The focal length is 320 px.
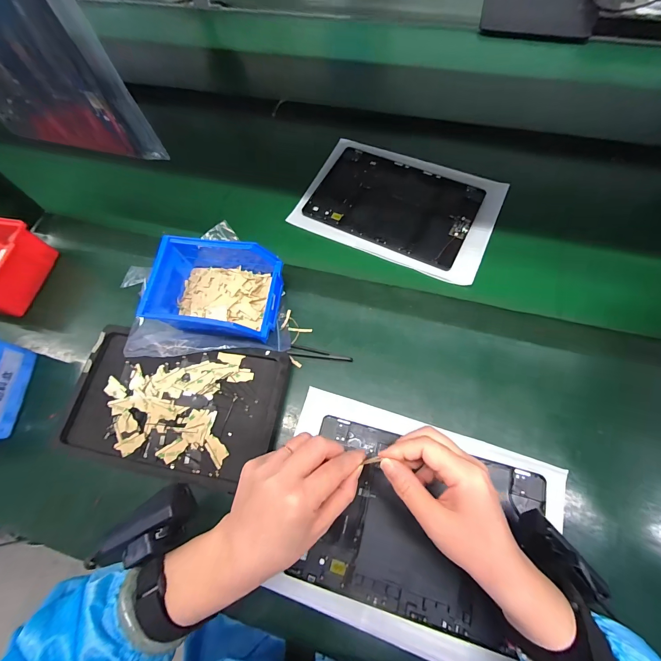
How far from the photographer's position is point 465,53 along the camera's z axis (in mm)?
739

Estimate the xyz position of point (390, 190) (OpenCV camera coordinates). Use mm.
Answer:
(95, -220, 497)

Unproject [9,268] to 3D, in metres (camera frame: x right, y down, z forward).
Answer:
(-0.455, -0.089, 0.448)

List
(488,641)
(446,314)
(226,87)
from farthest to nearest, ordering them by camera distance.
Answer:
(226,87) → (446,314) → (488,641)

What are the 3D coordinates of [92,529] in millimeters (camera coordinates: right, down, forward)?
(-263, 220, 348)

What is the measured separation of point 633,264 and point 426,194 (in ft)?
0.931

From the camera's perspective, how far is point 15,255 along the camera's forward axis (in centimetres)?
45.1

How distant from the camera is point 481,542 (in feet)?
0.696

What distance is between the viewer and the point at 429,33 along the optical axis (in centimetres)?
73.8

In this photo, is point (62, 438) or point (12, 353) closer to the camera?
point (62, 438)

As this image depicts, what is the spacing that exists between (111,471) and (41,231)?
456 mm

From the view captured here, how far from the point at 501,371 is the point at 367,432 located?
17.1cm

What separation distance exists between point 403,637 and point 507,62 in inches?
41.48

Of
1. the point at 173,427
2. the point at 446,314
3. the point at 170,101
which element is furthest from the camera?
the point at 170,101

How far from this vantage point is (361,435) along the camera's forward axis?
1.162ft

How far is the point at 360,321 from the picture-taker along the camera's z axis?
0.413m

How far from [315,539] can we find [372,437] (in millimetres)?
134

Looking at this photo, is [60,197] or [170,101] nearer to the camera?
[60,197]

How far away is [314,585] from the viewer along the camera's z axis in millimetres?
305

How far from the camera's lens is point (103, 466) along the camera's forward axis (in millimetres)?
365

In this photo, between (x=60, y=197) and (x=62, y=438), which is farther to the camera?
(x=60, y=197)

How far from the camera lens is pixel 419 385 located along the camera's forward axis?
1.213 ft

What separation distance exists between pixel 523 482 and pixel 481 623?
13.0cm
